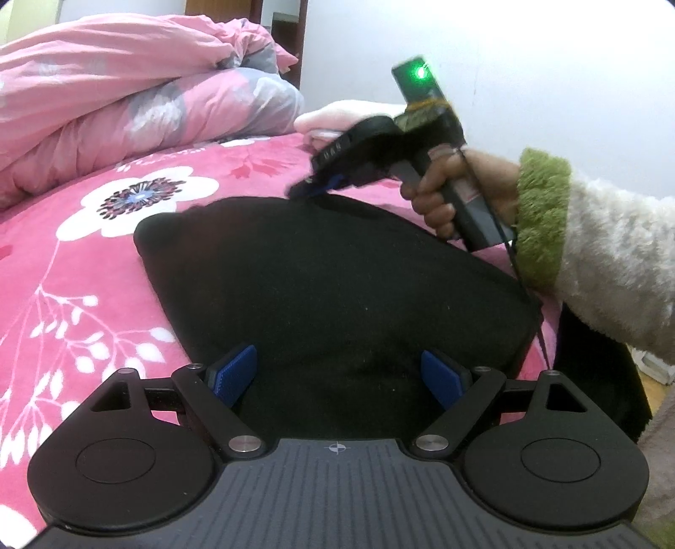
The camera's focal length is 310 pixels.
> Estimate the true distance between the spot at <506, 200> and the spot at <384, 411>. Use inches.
7.9 in
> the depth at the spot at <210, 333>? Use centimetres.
15.6 cm
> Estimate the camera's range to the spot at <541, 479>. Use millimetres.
43 mm
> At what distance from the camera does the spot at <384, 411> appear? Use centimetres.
13.1 cm
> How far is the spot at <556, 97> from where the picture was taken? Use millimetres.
906 mm
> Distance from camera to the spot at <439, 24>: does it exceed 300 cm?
no
